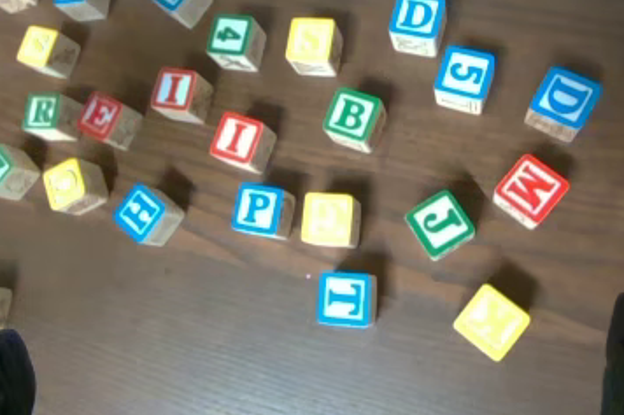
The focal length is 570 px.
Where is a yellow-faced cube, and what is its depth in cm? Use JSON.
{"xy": [330, 214], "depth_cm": 34.6}
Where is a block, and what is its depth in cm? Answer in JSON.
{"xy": [563, 102], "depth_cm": 32.3}
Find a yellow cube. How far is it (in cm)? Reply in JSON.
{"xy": [493, 321], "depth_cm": 30.7}
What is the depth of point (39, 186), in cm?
44.7
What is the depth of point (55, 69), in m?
0.45
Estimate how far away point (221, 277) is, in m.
0.39
